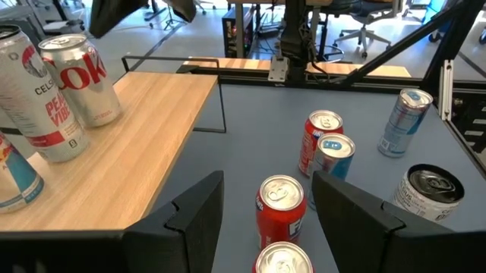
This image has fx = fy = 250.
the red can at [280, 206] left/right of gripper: Right.
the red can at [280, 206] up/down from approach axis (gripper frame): Down: 0.12 m.
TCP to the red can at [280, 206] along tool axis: 0.16 m.
